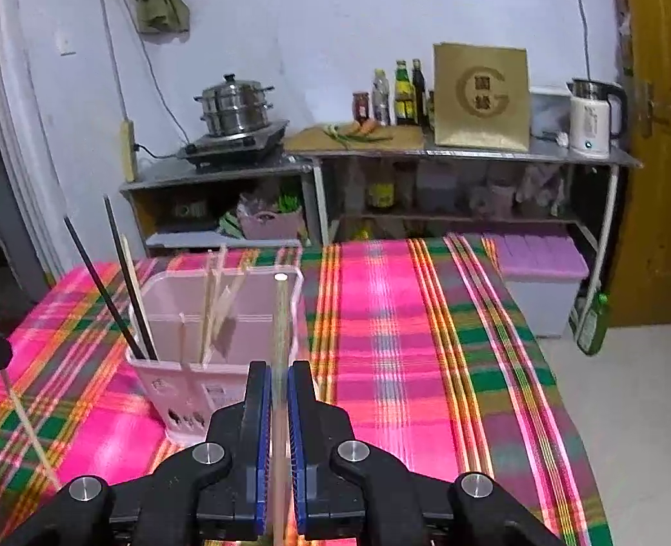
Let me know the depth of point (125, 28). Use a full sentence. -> Relative to the camera, point (125, 28) sits at a depth of 46.9 inches.
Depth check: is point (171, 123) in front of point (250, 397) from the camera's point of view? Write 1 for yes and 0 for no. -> 0
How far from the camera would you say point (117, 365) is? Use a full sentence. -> From the viewpoint of this photo, point (117, 365) is 17.5 inches away.
